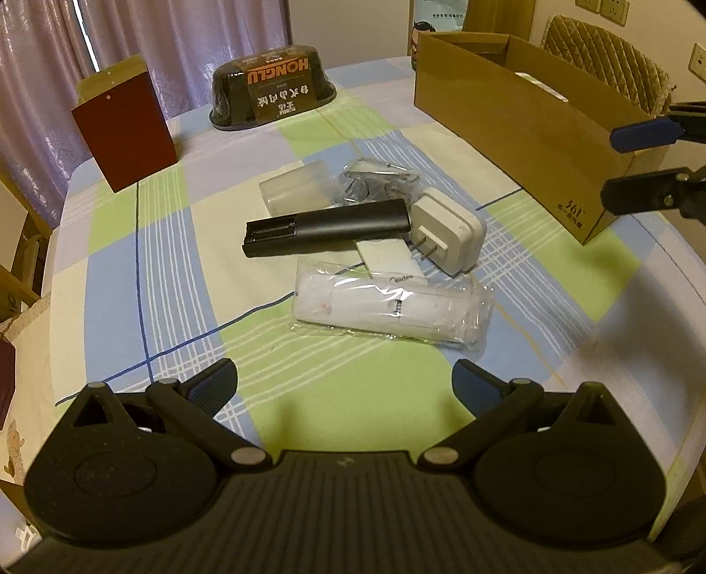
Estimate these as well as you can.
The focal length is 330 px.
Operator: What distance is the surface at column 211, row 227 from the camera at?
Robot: Maybe 0.319 m.
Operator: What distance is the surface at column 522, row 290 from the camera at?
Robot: Maybe 0.264 m.
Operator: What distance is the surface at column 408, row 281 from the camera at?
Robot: Maybe 0.252 m.
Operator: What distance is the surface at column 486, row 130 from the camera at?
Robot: Maybe 0.352 m.
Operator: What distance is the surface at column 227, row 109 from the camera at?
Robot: Maybe 0.409 m.
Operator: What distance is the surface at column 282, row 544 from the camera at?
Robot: Maybe 0.038 m.
